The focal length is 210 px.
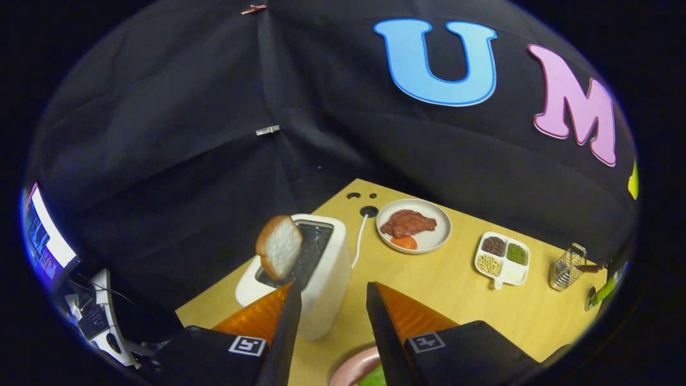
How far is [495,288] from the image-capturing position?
0.333 m

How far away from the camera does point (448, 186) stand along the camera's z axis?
60.2 cm

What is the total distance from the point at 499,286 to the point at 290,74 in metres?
1.014

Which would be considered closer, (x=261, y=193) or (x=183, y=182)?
(x=183, y=182)

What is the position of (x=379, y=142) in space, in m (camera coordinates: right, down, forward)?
(0.120, -0.191, 0.679)

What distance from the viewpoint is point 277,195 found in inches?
36.70

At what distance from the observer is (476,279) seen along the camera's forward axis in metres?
0.370

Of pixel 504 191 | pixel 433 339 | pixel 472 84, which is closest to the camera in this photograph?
pixel 433 339

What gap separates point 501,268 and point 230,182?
36.70 inches

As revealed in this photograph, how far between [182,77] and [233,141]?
0.373m

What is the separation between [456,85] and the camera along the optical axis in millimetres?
410

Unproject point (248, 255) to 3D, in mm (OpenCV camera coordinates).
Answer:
(-441, 329, 875)

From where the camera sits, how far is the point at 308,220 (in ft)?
1.205

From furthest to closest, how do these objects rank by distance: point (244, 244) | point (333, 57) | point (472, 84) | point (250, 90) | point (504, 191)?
point (244, 244) > point (250, 90) > point (333, 57) > point (504, 191) > point (472, 84)

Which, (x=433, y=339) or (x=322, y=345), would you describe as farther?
(x=322, y=345)

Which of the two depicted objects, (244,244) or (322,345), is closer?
(322,345)

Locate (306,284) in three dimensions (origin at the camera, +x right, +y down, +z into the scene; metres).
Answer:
(-0.047, 0.136, 0.249)

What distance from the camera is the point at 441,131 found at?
20.44 inches

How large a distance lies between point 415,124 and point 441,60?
9.34 inches

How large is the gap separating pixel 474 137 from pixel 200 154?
868 millimetres

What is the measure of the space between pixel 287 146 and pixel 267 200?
289 mm

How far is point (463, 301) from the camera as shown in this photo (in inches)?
13.02

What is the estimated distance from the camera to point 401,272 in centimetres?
42.6
